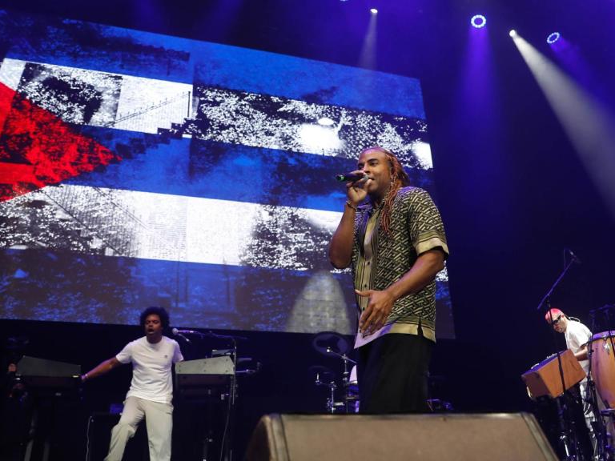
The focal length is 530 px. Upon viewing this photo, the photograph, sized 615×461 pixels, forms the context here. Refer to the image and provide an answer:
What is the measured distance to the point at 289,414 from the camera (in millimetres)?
1228

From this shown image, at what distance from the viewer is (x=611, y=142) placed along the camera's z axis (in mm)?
7971

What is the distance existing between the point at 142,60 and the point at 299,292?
3.46m

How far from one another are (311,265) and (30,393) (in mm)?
3206

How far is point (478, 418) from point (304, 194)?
5224mm

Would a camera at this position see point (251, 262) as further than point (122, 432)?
Yes

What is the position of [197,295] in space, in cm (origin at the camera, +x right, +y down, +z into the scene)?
(-120, 71, 576)

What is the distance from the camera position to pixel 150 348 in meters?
5.47

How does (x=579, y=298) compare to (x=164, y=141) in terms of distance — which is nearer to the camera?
(x=164, y=141)

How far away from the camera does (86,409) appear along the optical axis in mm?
6200

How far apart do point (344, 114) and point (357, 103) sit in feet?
0.99

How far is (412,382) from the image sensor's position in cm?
183

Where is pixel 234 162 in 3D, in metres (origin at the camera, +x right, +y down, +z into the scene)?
(-0.89, -0.83, 6.39)

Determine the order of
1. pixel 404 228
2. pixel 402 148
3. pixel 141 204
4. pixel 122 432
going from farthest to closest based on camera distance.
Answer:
1. pixel 402 148
2. pixel 141 204
3. pixel 122 432
4. pixel 404 228

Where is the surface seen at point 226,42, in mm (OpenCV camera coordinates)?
(-1166, -2699, 7580)

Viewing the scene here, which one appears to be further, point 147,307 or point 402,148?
point 402,148

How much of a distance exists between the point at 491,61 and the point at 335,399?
569cm

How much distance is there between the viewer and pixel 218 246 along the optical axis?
5931 mm

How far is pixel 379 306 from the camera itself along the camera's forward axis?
1737 millimetres

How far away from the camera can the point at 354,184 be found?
2.27m

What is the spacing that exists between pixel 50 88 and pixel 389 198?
17.3 ft

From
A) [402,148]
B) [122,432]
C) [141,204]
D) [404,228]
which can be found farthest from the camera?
[402,148]

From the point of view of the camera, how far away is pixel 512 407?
24.8 ft
